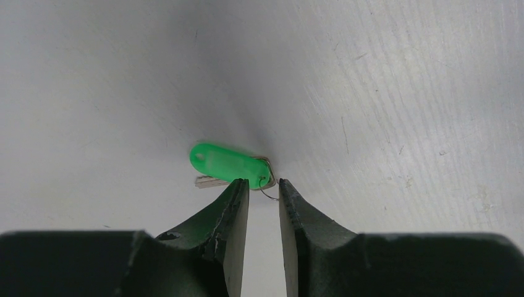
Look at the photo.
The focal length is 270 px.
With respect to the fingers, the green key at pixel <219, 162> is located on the left.
